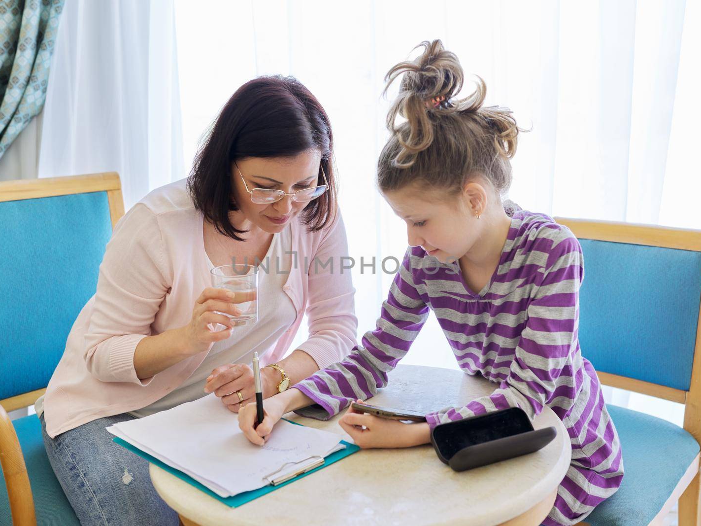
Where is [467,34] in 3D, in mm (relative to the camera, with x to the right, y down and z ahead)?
(346, -675, 2007)

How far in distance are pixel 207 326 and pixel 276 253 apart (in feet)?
1.32

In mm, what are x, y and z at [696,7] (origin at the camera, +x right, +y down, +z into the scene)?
(894, -660, 1763)

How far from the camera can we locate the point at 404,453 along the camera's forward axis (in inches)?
43.5

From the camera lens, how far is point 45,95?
8.56ft

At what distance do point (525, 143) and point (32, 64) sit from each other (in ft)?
6.02

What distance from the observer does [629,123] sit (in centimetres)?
184

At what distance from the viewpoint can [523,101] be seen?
1.97 m

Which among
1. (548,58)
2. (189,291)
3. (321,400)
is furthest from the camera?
(548,58)

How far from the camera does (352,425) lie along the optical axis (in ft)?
3.75

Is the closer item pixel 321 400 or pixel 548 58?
pixel 321 400

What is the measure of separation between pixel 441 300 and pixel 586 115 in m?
0.85

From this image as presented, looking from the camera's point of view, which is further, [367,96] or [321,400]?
[367,96]

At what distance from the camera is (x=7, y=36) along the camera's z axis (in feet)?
8.05

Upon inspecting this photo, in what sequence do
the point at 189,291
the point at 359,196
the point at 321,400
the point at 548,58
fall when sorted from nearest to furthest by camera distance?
1. the point at 321,400
2. the point at 189,291
3. the point at 548,58
4. the point at 359,196

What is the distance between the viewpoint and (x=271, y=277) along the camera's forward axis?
1.69 metres

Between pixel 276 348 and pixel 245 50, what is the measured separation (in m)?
1.15

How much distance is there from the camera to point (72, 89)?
103 inches

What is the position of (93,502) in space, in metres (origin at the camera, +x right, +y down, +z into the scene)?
(-0.51, 0.47, 1.34)

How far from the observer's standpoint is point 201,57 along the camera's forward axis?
97.4 inches

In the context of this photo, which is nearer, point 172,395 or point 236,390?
point 236,390

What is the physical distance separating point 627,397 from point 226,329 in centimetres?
132

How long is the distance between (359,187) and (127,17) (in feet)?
3.63
